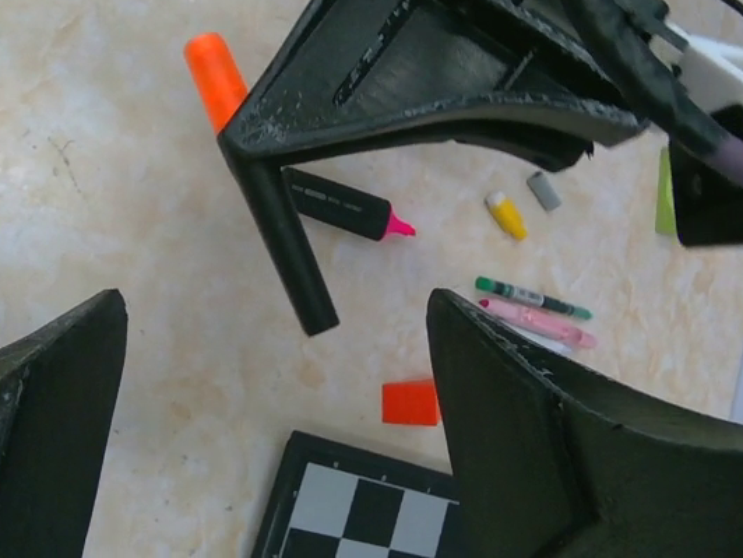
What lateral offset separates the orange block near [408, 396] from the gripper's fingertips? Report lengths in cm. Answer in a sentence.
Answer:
To be in line with the orange block near [408, 396], the fingertips should slide 7.8 centimetres to the right.
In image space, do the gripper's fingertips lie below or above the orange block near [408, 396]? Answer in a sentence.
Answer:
The gripper's fingertips appear above the orange block near [408, 396] in the image.
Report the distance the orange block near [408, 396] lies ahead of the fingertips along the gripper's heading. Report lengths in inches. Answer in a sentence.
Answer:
Measured along the approach axis, the fingertips are short of the orange block near [408, 396] by 3.4 inches.
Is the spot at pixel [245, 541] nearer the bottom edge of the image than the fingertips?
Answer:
Yes.
